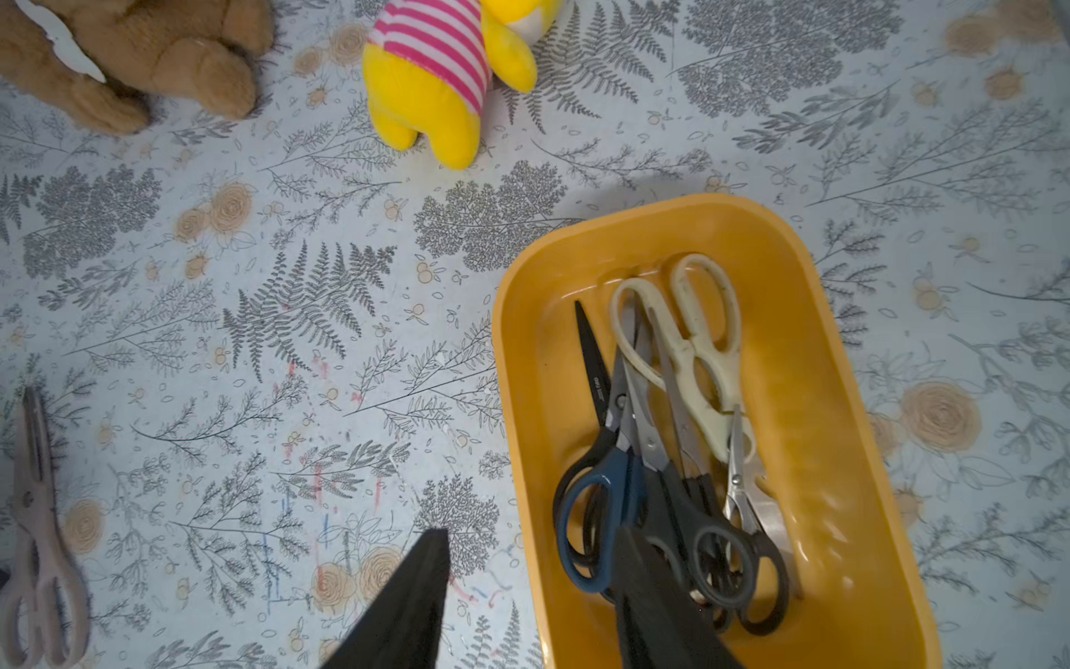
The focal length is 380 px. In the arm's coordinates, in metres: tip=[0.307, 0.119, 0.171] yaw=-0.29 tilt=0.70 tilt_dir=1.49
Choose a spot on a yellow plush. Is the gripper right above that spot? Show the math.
Yellow plush: at (436, 47)
Spot straight below the gripper: (569, 476)
Gap right in the image: about -0.071 m
Gap up in the image: about 0.235 m
Image right, in the arm's axes = (cos(yaw), sin(yaw)) = (cos(-0.29), sin(-0.29)) = (0.958, -0.286)
Image up, in the arm's axes = (-sin(yaw), cos(yaw)) = (0.286, 0.958)
Move = gap right * image right + gap up * image up = -0.071 * (0.958, -0.286) + 0.235 * (0.286, 0.958) = (-0.001, 0.245) m
Goal = tip + move = (0.307, 0.119) + (-0.001, 0.245) = (0.306, 0.364) m
Distance to move = sqrt((-0.001)^2 + 0.245^2) = 0.245 m
Lined up (within 0.02 m)? 0.245 >= 0.02, so no
